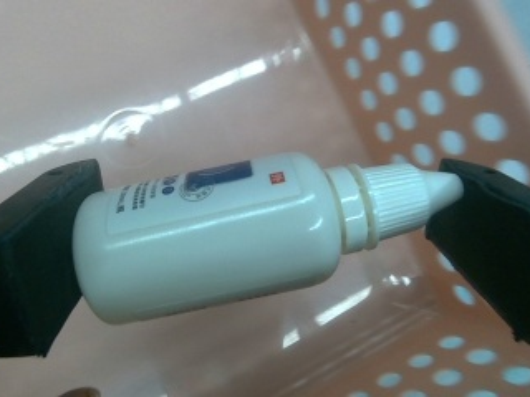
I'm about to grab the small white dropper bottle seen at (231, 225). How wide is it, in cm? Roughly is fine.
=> 3cm
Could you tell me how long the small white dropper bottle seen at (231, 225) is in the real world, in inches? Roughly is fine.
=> 3in
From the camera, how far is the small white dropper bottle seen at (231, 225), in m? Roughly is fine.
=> 0.07m
